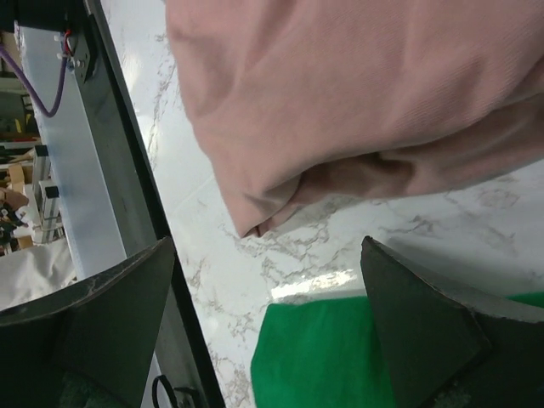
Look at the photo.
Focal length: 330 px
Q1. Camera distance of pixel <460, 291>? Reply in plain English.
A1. The camera sees pixel <460, 291> at a depth of 3.5 inches.

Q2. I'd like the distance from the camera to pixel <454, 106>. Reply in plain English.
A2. The estimated depth of pixel <454, 106> from the camera is 3.3 inches.

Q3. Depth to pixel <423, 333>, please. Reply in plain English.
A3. The distance from the camera to pixel <423, 333> is 3.6 inches.

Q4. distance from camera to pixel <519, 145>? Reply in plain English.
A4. The distance between the lens and pixel <519, 145> is 4.1 inches.

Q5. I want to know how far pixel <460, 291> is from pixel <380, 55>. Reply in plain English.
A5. A string stretched from pixel <460, 291> to pixel <380, 55> would measure 2.8 inches.

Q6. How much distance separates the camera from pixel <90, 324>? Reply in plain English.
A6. From the viewpoint of this photo, pixel <90, 324> is 3.2 inches away.

